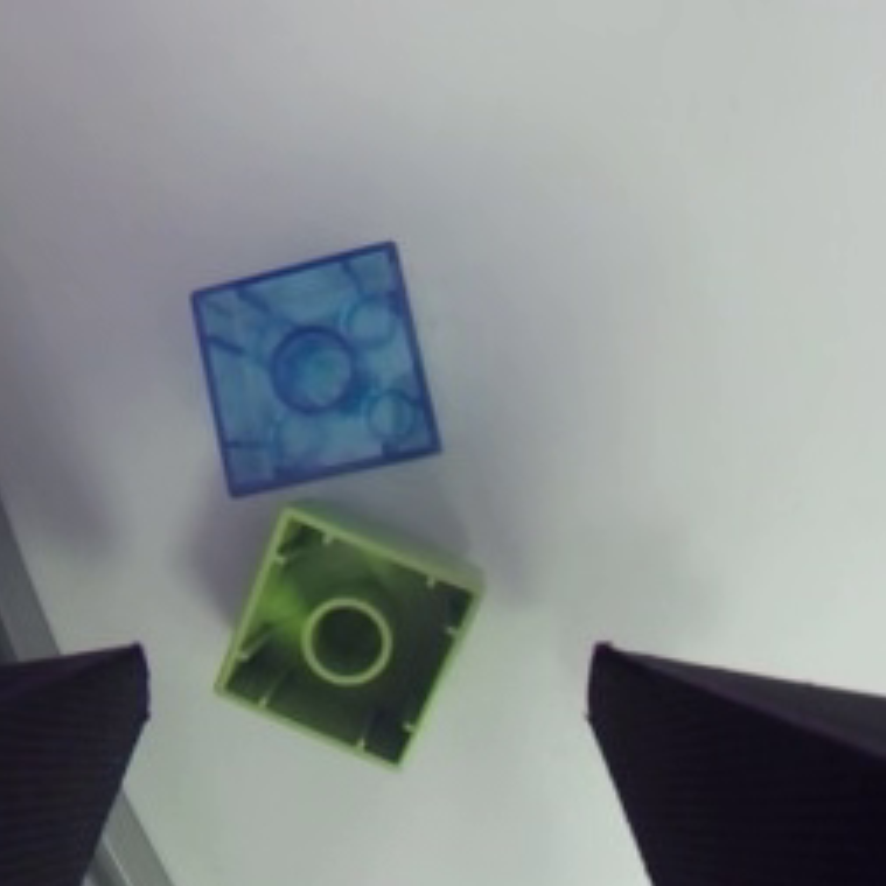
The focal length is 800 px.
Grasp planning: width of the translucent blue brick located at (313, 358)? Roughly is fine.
3 centimeters.
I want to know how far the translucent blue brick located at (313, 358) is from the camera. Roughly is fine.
11 centimeters.
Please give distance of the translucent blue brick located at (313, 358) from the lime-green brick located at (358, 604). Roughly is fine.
4 centimeters.
